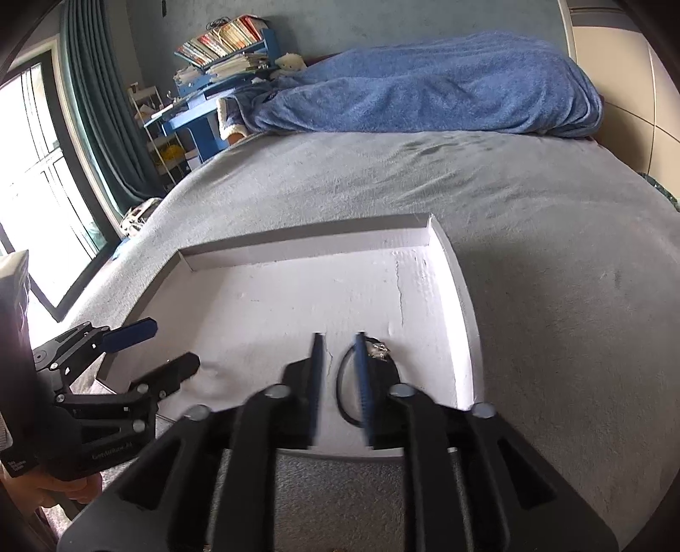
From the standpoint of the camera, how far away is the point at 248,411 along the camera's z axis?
68 millimetres

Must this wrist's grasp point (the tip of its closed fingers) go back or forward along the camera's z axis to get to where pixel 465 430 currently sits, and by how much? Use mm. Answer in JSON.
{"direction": "back", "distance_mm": 66}

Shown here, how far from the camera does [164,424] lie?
0.147 metres

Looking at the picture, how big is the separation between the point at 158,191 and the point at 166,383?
2107mm

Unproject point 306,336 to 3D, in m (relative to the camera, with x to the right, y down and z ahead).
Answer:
(-0.023, 0.043, 0.191)

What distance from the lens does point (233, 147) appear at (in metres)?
0.715

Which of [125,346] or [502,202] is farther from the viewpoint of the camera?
[502,202]

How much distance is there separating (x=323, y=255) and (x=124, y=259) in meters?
0.403

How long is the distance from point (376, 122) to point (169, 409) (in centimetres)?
83.5

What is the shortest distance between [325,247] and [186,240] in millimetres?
267

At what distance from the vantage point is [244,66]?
0.829m

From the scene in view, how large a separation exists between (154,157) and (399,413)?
89.88 inches

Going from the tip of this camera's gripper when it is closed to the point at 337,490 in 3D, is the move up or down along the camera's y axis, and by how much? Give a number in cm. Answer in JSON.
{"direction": "down", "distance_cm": 7.9}

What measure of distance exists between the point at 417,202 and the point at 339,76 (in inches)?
35.27

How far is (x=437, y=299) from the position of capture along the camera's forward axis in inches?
7.38

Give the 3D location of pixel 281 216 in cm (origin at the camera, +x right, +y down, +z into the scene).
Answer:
(-7.8, -8.7, 35.5)

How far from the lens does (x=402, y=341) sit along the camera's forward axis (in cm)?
17.0

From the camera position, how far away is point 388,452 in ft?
0.390

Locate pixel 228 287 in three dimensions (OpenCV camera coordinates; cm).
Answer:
(-11.2, 0.9, 25.5)

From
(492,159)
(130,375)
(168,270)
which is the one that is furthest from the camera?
(492,159)

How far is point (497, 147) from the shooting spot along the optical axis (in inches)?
17.17

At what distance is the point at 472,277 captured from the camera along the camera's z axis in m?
0.201

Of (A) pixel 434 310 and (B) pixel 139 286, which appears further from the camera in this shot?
(B) pixel 139 286

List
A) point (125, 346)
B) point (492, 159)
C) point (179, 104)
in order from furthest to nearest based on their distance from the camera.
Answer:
point (179, 104), point (492, 159), point (125, 346)

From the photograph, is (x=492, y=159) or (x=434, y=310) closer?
(x=434, y=310)

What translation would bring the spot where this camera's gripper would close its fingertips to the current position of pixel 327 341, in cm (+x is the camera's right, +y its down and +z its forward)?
(-0.8, 0.9, 5.4)

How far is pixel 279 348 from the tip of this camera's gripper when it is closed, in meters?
0.075
